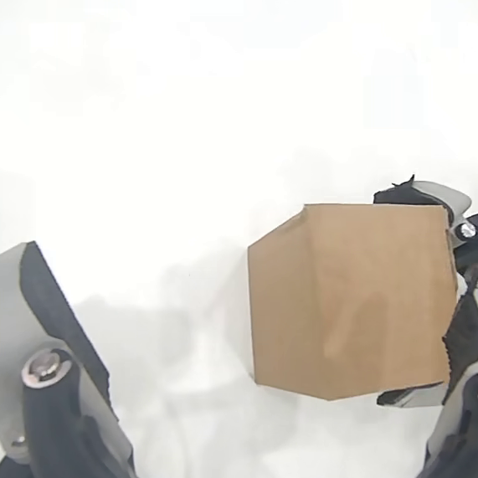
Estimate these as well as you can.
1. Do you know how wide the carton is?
It measures about 11cm.
